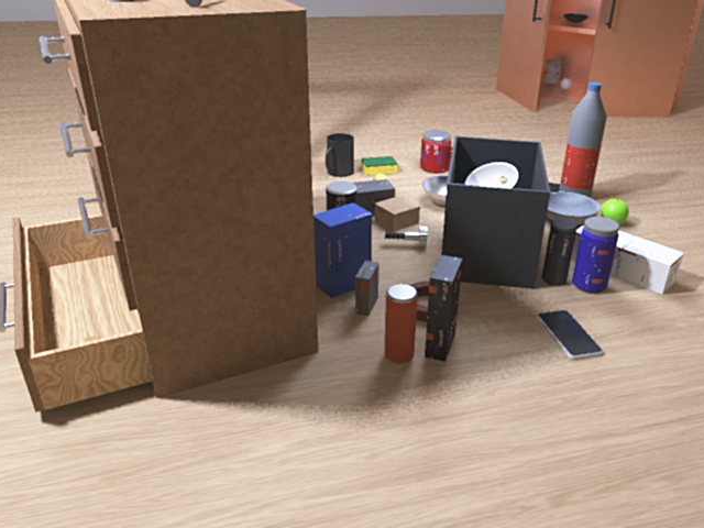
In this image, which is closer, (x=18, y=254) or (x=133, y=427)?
(x=133, y=427)

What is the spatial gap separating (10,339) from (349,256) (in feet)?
2.059

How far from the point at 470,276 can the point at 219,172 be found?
0.625 m

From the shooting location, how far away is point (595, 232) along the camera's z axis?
122.9 cm

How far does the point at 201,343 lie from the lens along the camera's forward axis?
102.0cm

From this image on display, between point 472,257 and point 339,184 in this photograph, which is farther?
point 339,184

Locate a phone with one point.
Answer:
[569, 334]

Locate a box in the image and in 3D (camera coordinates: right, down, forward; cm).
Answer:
(442,307), at (15.1, 7.2, 105.2)

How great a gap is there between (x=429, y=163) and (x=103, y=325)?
103.7 cm

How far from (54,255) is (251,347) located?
1.812 ft

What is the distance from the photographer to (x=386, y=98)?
2.574 m

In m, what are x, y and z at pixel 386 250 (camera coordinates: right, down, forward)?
(0.080, -0.032, 1.459)

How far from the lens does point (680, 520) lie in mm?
812

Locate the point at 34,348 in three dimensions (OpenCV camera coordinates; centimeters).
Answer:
(-47.0, 12.5, 97.4)

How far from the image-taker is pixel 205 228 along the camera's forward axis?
0.932 meters

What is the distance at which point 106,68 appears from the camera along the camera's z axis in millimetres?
783

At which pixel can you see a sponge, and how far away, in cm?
[380, 165], 184.1 cm

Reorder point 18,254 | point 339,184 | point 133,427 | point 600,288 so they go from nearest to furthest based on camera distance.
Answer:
1. point 133,427
2. point 18,254
3. point 600,288
4. point 339,184

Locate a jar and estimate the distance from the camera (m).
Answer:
(436,151), 1.828 m

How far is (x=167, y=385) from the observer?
40.54 inches

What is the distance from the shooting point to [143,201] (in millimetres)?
877
